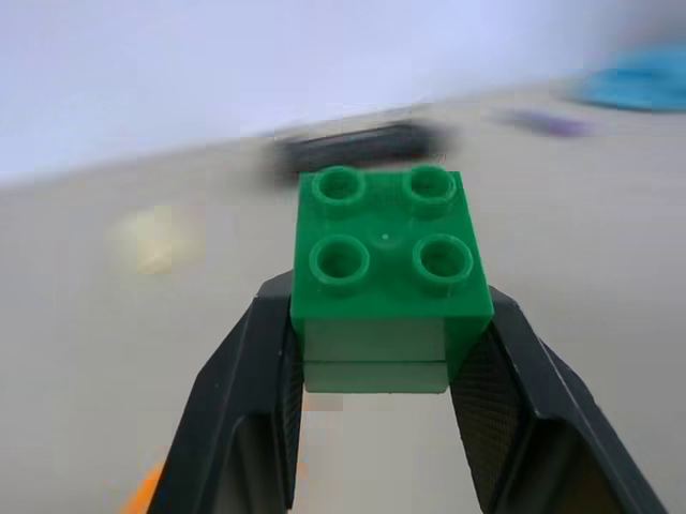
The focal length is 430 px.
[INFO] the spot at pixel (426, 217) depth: 0.08 m.
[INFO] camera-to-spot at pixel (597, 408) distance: 0.06 m.
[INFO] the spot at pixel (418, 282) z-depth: 0.07 m.
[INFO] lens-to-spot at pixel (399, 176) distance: 0.08 m.
